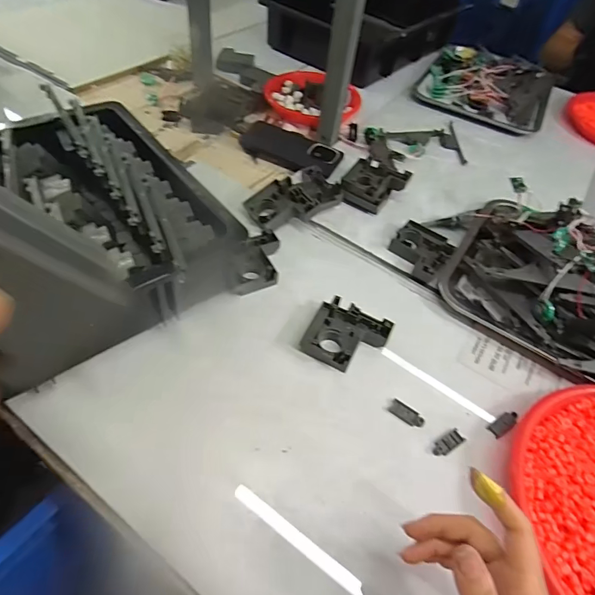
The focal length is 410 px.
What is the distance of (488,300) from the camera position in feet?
1.702

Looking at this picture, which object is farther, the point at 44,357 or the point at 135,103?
the point at 135,103

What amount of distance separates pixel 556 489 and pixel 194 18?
85.9cm

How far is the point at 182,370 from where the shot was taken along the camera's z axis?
403mm

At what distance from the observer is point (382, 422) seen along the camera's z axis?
15.81 inches

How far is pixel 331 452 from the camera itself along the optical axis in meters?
0.379

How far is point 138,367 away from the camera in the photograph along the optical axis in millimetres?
402

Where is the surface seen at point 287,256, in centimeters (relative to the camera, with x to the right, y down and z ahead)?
(-1.2, -5.3, 52.5)

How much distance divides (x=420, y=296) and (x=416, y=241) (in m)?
0.096

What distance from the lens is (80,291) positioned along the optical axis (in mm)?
197

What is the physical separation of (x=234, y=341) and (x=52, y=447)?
186 millimetres

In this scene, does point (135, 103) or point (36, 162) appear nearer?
point (36, 162)

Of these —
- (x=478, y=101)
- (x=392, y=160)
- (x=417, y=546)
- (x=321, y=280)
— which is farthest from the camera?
(x=478, y=101)

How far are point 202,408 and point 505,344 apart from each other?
34.9 centimetres

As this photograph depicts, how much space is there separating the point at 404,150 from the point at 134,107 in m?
0.488

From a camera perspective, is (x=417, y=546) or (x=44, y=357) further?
(x=417, y=546)

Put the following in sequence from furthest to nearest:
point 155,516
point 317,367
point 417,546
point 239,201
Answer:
point 239,201 → point 317,367 → point 155,516 → point 417,546

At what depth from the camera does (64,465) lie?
350mm

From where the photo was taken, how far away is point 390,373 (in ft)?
1.419

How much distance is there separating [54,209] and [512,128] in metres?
0.802

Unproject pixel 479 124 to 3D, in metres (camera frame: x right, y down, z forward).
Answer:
(0.368, -0.349, 0.819)

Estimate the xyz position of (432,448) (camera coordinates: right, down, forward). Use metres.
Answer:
(0.129, 0.145, 0.388)

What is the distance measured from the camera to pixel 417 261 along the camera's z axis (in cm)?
53.0
